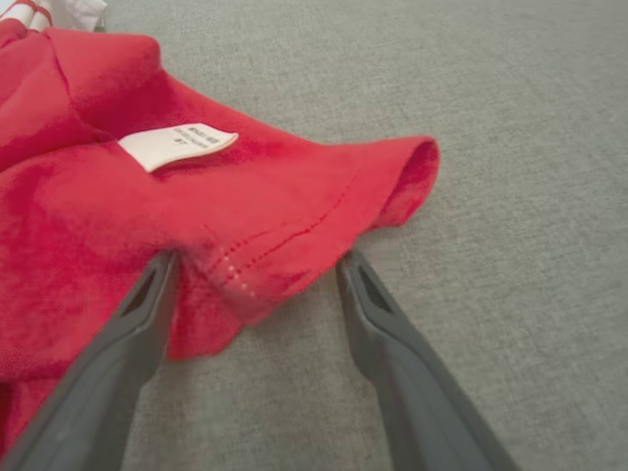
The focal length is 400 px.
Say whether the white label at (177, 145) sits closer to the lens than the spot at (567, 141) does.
Yes
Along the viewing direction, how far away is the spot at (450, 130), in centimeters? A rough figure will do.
Approx. 16 cm
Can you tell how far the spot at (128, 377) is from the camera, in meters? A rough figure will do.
Approx. 0.07 m
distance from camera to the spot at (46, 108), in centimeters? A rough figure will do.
Approx. 12 cm
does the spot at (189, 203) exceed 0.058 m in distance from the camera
Yes
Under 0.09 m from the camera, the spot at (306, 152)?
No
